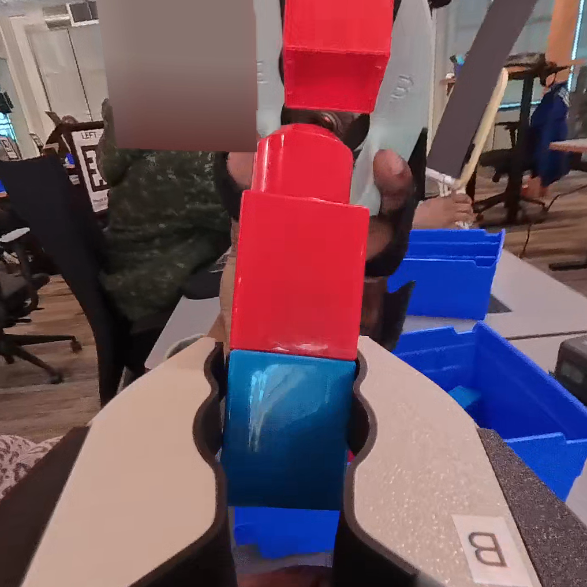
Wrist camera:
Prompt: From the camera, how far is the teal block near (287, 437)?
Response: 11.1 cm

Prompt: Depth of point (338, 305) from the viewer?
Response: 11.5 cm

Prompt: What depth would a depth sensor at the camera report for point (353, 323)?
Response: 11.5 cm

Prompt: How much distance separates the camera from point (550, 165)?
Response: 419.8 cm

